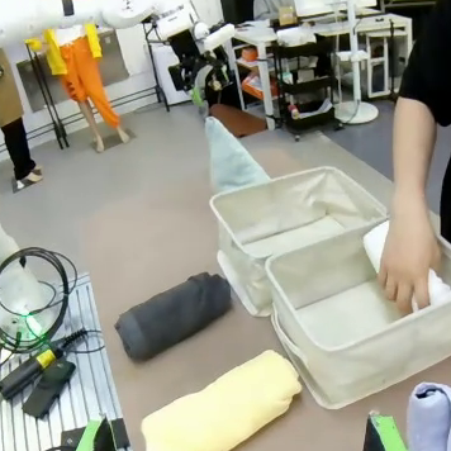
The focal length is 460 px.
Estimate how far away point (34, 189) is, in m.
3.362
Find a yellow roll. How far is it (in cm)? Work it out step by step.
Position in the image: (207, 422)
Opposite edges: (207, 386), (238, 444)
Span in pixels = √((238 − 207)² + (444 − 386)²) = 66 px
Real span ≈ 9.2 cm
Depth = focal length × real span / span in pixels = 460 × 9.2 / 66 = 64.1 cm
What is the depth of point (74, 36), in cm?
298.8
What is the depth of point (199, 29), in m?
0.800
